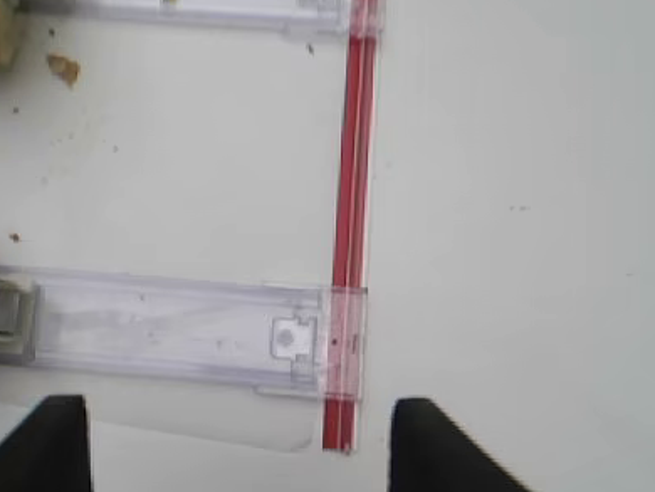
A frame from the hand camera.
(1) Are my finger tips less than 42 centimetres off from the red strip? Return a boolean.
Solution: True
